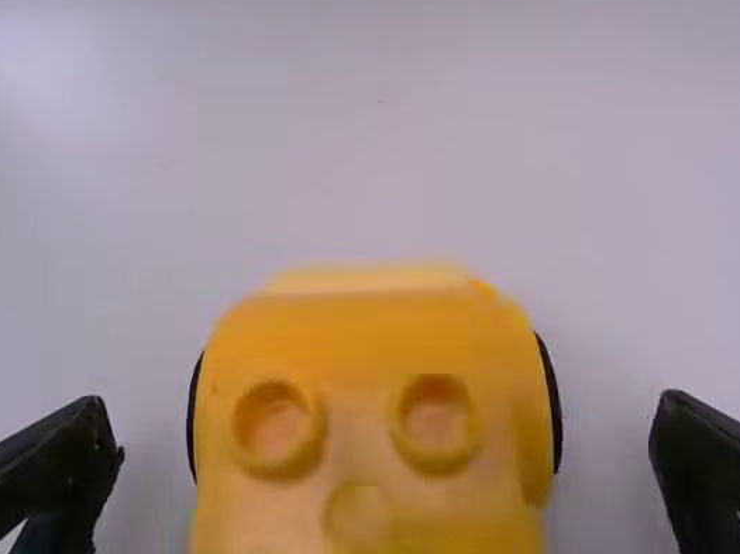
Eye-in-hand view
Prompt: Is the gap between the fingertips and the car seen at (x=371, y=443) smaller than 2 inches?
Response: Yes.

